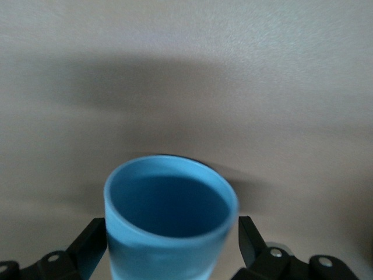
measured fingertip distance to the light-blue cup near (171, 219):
1.5 centimeters
